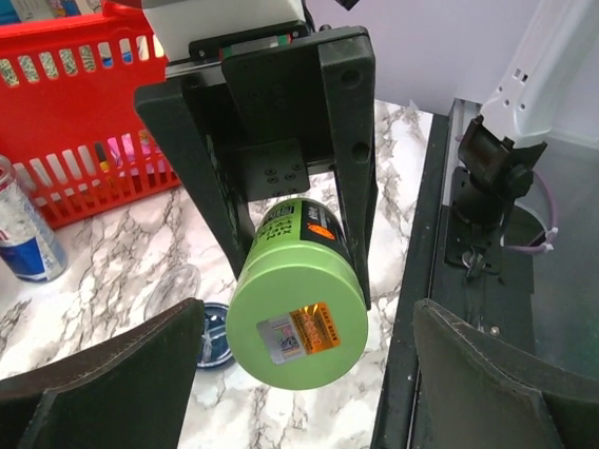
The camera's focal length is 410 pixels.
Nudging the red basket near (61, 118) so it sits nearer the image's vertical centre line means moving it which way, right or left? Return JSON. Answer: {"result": "right"}
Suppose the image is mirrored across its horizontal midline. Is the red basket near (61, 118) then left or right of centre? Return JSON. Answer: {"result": "left"}
